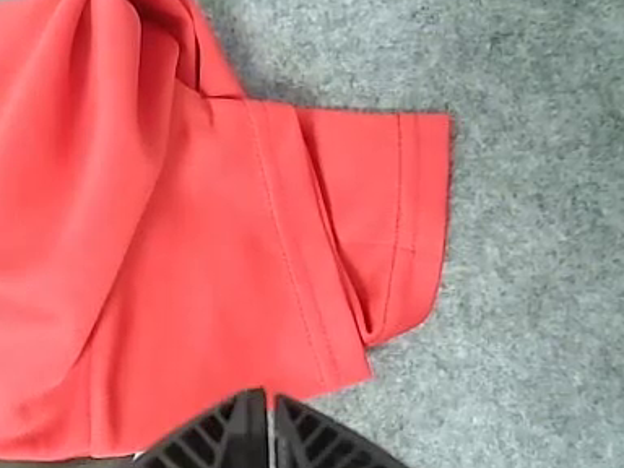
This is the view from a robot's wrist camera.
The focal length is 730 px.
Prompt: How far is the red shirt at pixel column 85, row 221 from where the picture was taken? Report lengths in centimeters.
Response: 22.3 centimeters

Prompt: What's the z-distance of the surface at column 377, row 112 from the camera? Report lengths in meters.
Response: 0.279 meters

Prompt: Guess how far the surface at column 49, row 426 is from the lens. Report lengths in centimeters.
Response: 22.8 centimeters

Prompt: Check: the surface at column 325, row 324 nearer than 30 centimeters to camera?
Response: Yes

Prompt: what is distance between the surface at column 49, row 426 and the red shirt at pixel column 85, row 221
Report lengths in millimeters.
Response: 66 millimeters

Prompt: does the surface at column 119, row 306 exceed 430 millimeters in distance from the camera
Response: No

